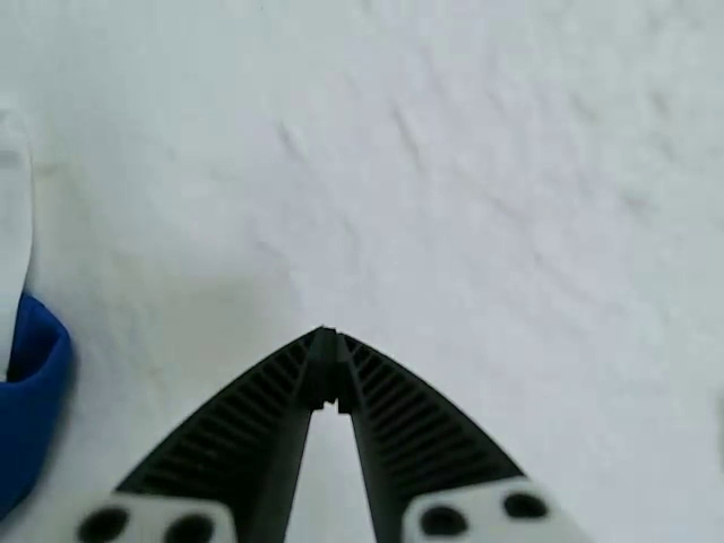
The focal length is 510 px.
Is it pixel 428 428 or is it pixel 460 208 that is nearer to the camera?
pixel 428 428

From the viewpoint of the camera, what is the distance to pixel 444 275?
0.171 m

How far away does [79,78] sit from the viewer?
185 millimetres

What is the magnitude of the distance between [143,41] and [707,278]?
7.99 inches

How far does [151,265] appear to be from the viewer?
18.6 centimetres

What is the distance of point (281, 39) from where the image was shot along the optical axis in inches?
6.82

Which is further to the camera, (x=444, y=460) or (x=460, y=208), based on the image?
(x=460, y=208)

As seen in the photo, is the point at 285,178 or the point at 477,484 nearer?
the point at 477,484

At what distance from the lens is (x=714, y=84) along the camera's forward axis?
0.507 ft

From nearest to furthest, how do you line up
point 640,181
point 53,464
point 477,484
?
point 477,484 < point 640,181 < point 53,464

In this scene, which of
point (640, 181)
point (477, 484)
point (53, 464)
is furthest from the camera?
point (53, 464)

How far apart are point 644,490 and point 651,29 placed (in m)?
0.145

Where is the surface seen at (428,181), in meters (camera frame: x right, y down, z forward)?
(0.022, -0.030, 0.169)

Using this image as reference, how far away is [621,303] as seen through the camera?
163 millimetres

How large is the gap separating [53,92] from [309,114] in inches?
3.79

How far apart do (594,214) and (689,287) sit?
3.7 cm

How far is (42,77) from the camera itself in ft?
0.614

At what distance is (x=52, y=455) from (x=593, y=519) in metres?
0.198

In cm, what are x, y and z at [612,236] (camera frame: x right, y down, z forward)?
(7.9, -1.1, 16.2)

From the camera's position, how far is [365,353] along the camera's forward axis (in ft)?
0.404

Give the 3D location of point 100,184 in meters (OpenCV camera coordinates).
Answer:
(-0.095, -0.031, 0.186)

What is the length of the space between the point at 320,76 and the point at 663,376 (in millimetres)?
148

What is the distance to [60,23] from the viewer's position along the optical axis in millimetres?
185
